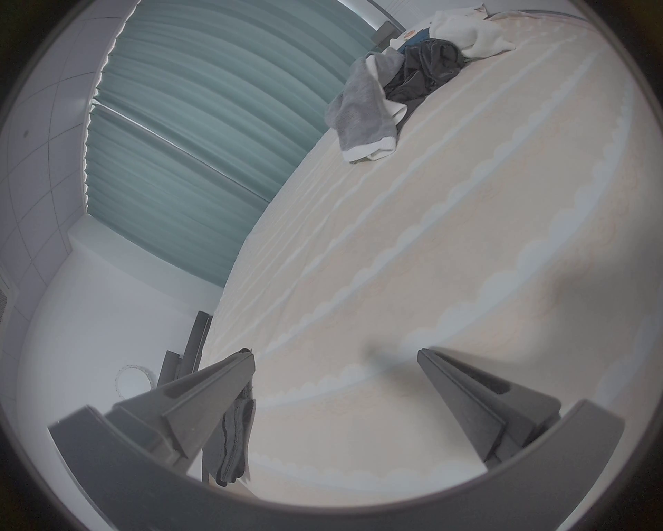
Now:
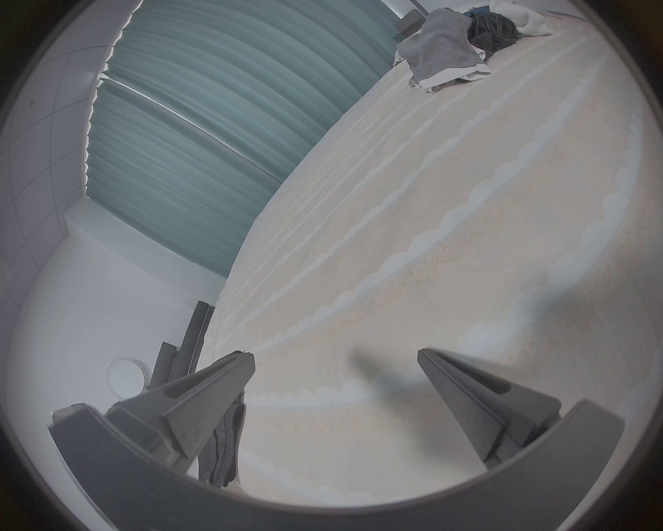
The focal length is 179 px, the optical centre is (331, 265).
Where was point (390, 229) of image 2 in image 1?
[275, 321]
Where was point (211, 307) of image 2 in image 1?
[211, 316]
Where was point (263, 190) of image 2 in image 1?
[252, 208]
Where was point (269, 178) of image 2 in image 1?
[256, 197]
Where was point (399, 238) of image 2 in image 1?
[276, 330]
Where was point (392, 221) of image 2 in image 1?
[277, 316]
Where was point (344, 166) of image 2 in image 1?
[285, 233]
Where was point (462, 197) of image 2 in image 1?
[298, 318]
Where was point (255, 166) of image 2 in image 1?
[243, 187]
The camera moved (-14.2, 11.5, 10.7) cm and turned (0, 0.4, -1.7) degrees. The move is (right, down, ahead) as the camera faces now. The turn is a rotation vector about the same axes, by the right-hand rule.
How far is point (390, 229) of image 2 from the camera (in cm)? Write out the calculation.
Same point in image 1: (275, 321)
Lens distortion: small
Without the rotation = (275, 321) rotated by (0, -0.4, 1.7) degrees = (272, 319)
Disparity in x = 272 - 390 = -118 px
Pixels from centre = 272 - 331 = -59 px
Depth = (focal length * move right - pixels from centre * move ahead) / disparity = (179 * (-14.2) - (-59) * 10.7) / (-118) = (-2541.8 - (-631.3)) / (-118) = -1910.5 / (-118) = 16.2 cm
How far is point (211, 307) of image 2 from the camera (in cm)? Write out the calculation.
Same point in image 1: (211, 316)
Lens distortion: too large to triangulate
Depth ~ 200.3 cm
